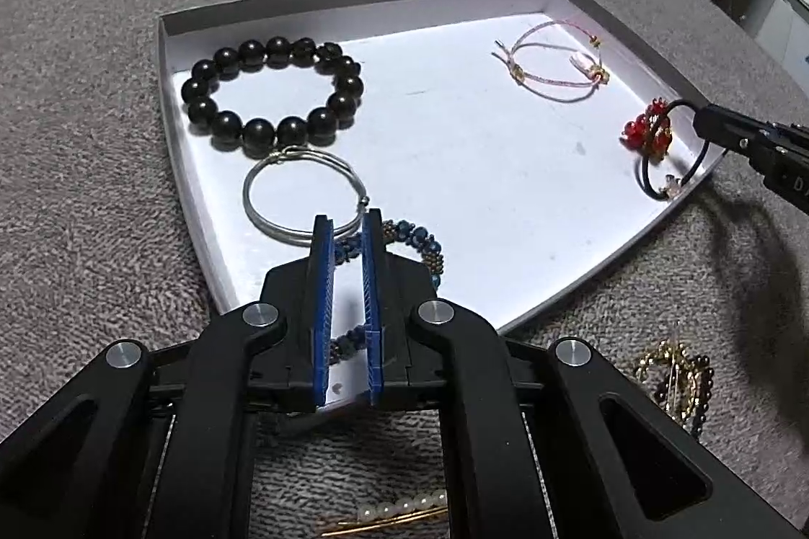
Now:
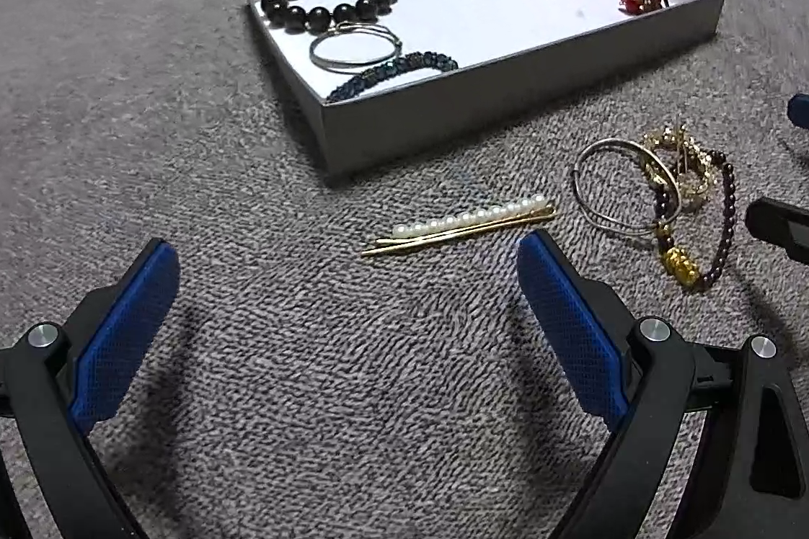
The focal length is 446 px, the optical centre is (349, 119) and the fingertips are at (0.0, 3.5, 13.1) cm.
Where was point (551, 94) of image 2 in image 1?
[551, 308]
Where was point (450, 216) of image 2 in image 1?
[426, 493]
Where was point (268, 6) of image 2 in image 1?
[191, 99]
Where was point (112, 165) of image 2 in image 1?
out of view
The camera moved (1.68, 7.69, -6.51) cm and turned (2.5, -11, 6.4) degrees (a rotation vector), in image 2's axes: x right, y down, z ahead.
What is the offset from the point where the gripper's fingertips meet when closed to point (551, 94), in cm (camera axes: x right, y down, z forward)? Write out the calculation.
In image 1: (551, 308)
Lens distortion: too large to triangulate
Depth by eye ≈ 18.7 cm
Right of the camera ≈ 9.1 cm
Down from the camera ≈ -1.1 cm
Offset = (right, down, depth) - fingertips = (9.1, -1.1, 18.7) - (0.0, 3.5, 13.1) = (9.1, -4.6, 5.6) cm
Is that point where the fingertips would close? no
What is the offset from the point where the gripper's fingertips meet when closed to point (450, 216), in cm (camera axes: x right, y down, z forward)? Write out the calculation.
In image 1: (426, 493)
Lens distortion: too large to triangulate
Depth by eye ≈ 14.9 cm
Right of the camera ≈ 3.5 cm
Down from the camera ≈ 3.4 cm
Offset = (right, down, depth) - fingertips = (3.5, 3.4, 14.9) - (0.0, 3.5, 13.1) = (3.5, -0.1, 1.8) cm
Is that point where the fingertips would close? no
